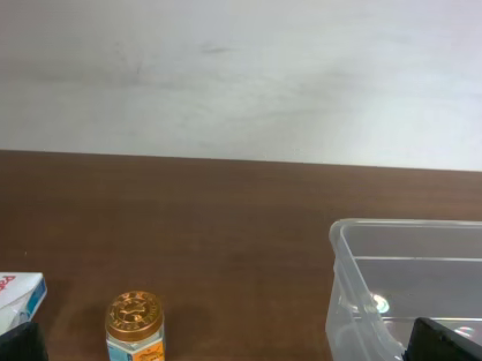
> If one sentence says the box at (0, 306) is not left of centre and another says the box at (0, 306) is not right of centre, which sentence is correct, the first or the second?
the second
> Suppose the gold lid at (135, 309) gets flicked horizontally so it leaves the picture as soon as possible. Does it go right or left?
left
